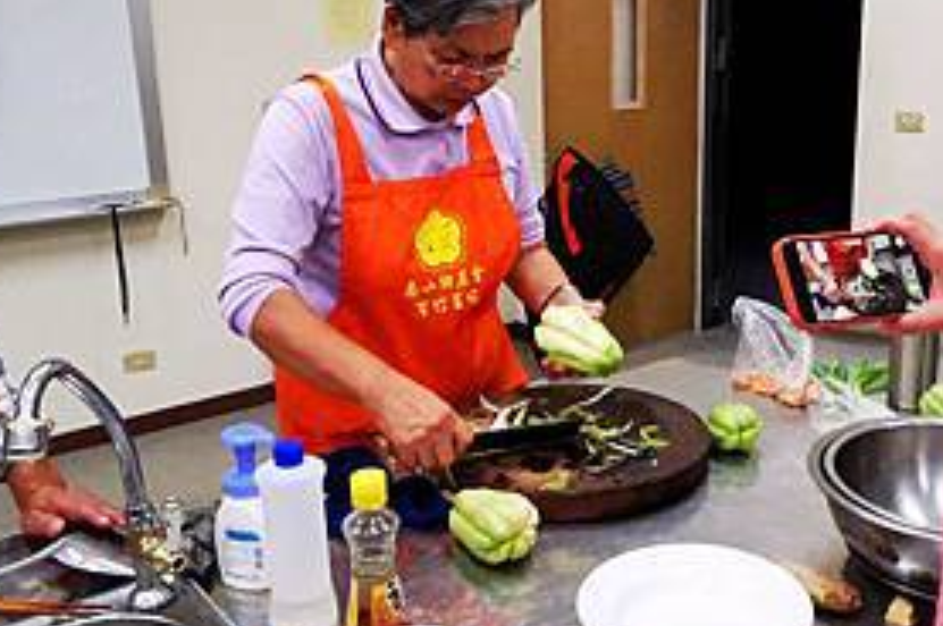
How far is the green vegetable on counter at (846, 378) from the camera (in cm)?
196.9
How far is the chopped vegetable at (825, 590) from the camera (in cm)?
117.4
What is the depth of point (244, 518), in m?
1.182
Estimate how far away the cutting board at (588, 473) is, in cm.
144.1
